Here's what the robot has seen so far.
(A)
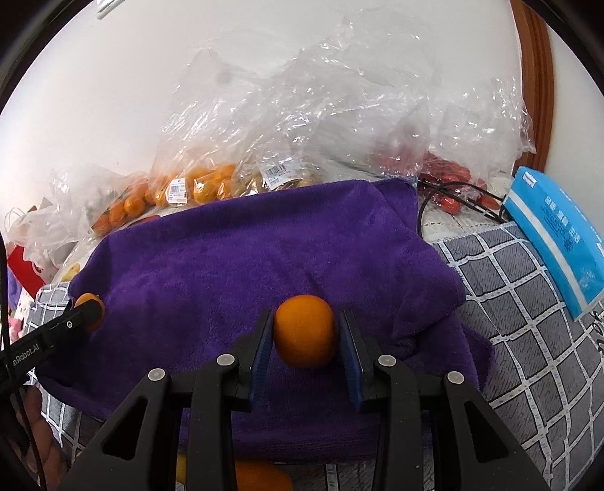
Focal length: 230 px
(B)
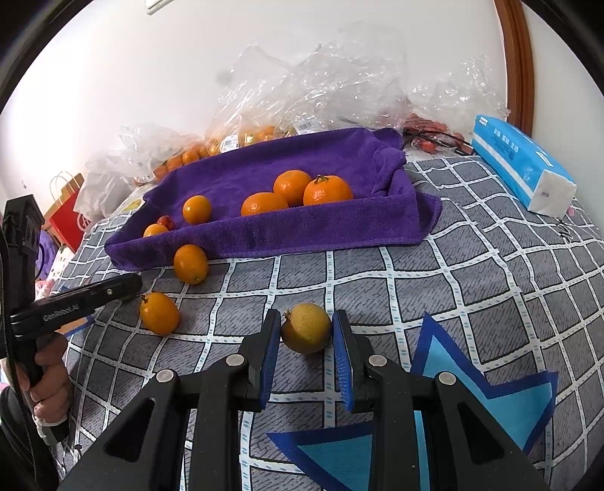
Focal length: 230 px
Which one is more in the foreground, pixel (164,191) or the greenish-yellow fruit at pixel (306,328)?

The greenish-yellow fruit at pixel (306,328).

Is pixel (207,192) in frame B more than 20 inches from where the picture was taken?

No.

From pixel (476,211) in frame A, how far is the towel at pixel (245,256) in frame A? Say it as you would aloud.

Ten inches.

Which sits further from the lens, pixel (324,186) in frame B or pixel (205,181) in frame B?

Pixel (205,181) in frame B.

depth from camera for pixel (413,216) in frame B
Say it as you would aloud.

Six inches.

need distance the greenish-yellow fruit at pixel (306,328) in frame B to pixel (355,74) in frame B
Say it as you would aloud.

Fourteen inches.

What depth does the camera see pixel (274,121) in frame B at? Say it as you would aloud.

Fifteen inches.

